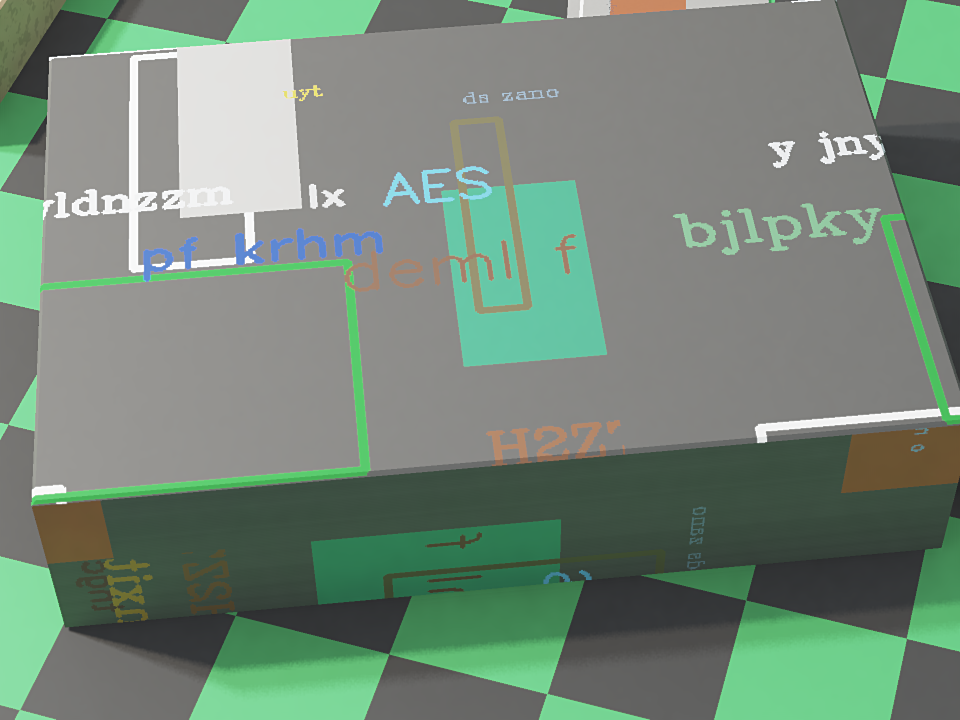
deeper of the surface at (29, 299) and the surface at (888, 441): the surface at (29, 299)
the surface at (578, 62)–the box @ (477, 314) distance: 82 millimetres
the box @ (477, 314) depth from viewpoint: 459 millimetres
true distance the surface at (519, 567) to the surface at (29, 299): 144 millimetres
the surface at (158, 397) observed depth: 445 millimetres
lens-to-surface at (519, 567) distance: 461 millimetres
